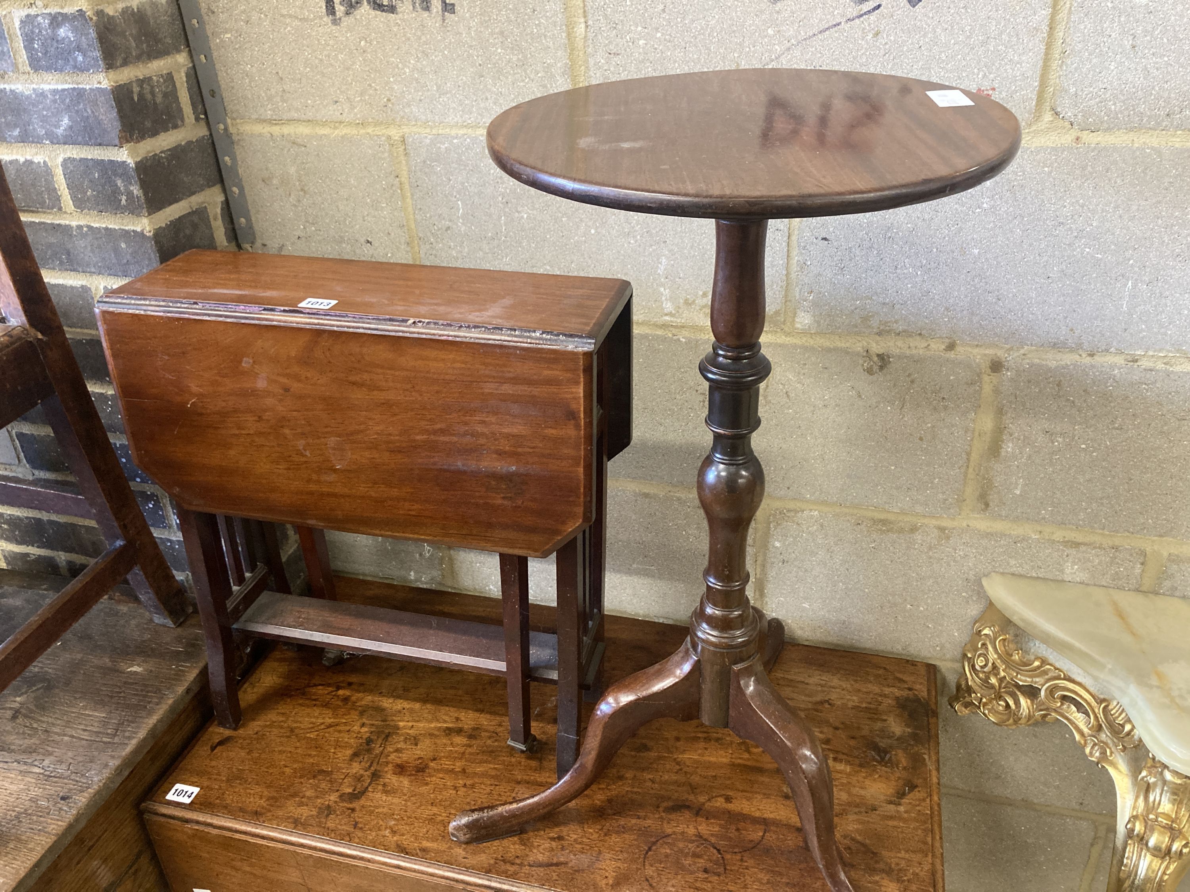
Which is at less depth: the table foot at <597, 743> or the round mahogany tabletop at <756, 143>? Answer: The round mahogany tabletop
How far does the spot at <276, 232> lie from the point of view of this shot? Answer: Roughly 177.7 cm
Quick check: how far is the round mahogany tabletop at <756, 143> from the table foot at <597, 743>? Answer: Roughly 72.6 cm
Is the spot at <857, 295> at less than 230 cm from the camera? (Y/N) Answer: Y
